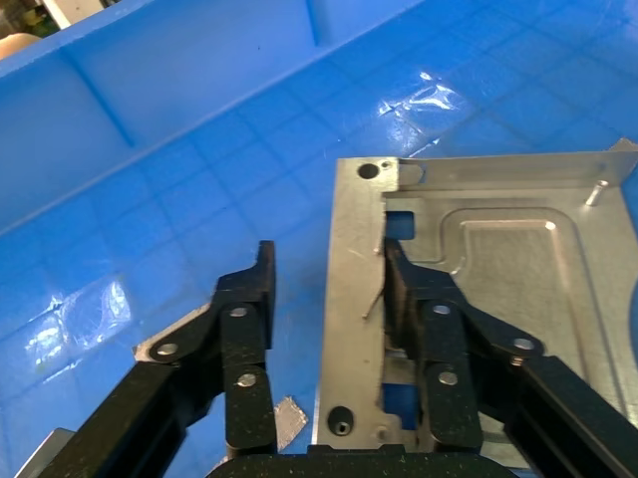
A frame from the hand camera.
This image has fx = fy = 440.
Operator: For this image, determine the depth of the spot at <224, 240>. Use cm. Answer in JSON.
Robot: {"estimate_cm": 23.7}
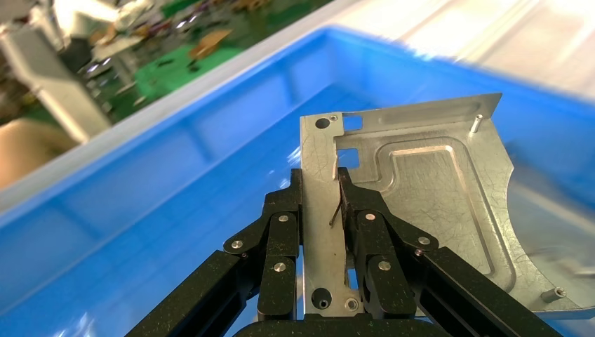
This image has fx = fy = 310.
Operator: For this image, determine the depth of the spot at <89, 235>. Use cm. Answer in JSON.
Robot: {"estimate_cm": 30.4}
